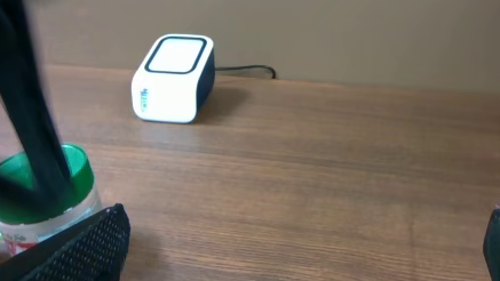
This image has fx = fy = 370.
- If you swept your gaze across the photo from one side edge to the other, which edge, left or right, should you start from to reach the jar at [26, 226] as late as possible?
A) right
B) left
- A) right
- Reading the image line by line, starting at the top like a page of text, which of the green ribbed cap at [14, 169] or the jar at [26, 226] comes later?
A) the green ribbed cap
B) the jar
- B) the jar
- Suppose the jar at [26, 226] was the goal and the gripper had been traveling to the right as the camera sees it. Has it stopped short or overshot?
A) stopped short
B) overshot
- B) overshot
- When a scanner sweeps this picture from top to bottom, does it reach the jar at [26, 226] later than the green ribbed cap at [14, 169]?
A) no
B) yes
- B) yes
